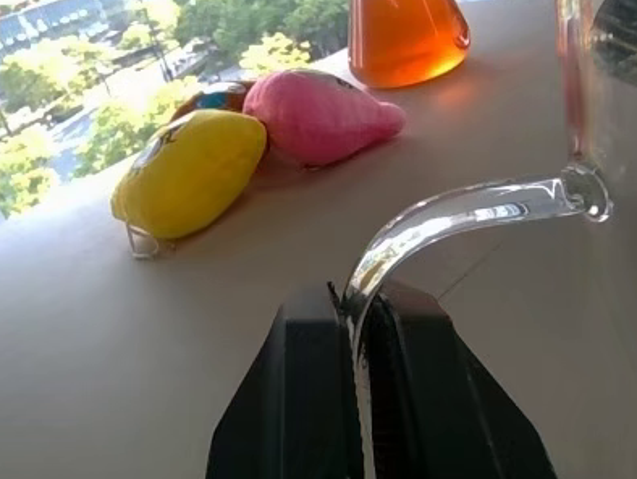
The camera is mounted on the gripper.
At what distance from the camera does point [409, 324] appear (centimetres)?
Around 7.8 centimetres.
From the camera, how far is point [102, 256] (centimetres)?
It's about 35.9 centimetres away.
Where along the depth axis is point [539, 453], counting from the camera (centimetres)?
About 6.6 centimetres.
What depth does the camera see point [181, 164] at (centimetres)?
35.3 centimetres from the camera.
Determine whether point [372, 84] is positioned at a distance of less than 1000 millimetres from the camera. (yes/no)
yes
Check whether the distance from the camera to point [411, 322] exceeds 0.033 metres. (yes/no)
yes
